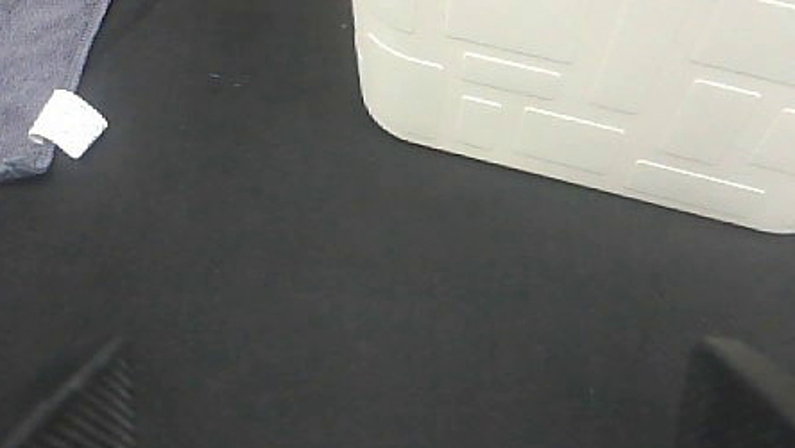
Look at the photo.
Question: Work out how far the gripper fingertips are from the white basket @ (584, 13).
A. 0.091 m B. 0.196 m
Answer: B

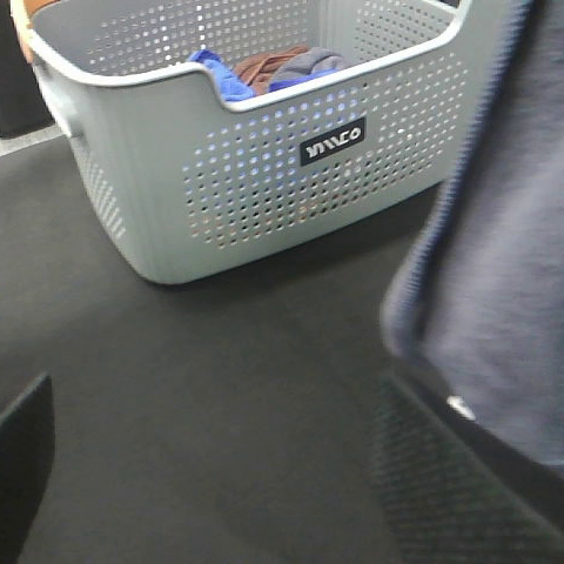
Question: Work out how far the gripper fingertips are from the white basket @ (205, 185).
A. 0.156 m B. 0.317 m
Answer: B

